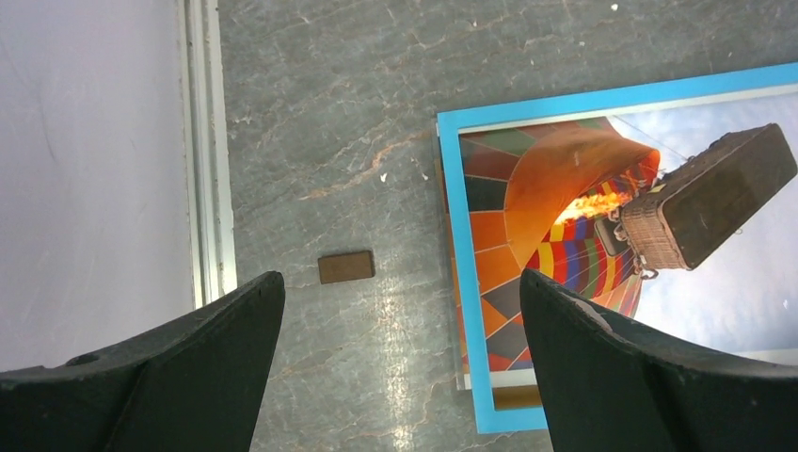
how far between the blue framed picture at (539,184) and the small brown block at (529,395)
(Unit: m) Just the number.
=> 0.225
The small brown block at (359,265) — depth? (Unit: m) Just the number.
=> 0.456
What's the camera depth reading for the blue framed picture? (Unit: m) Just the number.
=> 0.449
